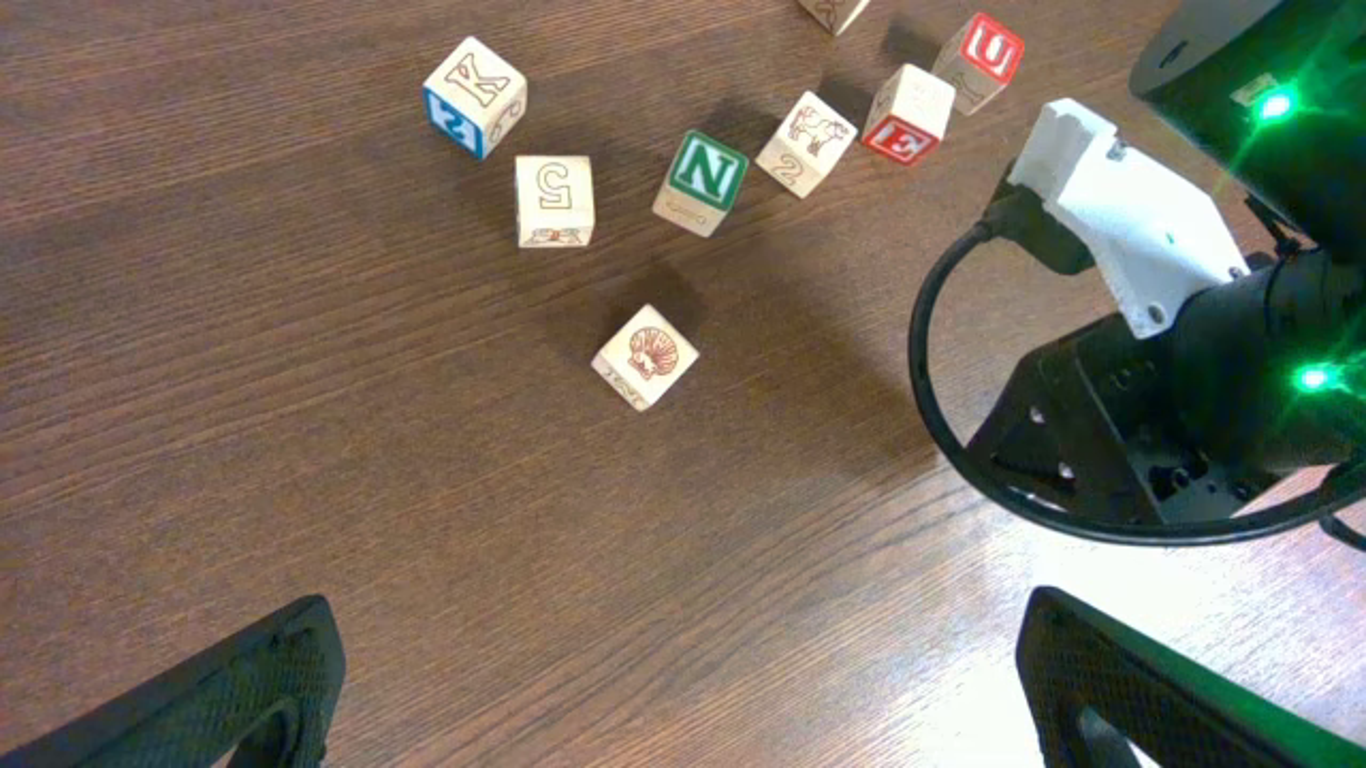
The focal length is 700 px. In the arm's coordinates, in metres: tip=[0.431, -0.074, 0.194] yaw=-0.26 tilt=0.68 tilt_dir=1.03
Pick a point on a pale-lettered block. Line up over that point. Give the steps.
Pale-lettered block: at (477, 86)
Where the gripper would land: (576, 554)
Error right in the image ≈ -0.051 m
Error up in the image ≈ 0.187 m
Image right, in the arm's axes = (cos(yaw), sin(yaw)) = (cos(-0.26), sin(-0.26)) = (0.966, -0.257)
Image up, in the arm's axes = (-sin(yaw), cos(yaw)) = (0.257, 0.966)
Move = error right · image right + error up · image up = -0.051 · (0.966, -0.257) + 0.187 · (0.257, 0.966) = (-0.001, 0.194) m
New position = tip + move = (0.431, -0.074) + (-0.001, 0.194) = (0.430, 0.120) m
Distance to move = √((-0.001)² + 0.194²) = 0.194 m
Lined up to begin with (within 0.02 m)? 0.194 ≥ 0.02, so no
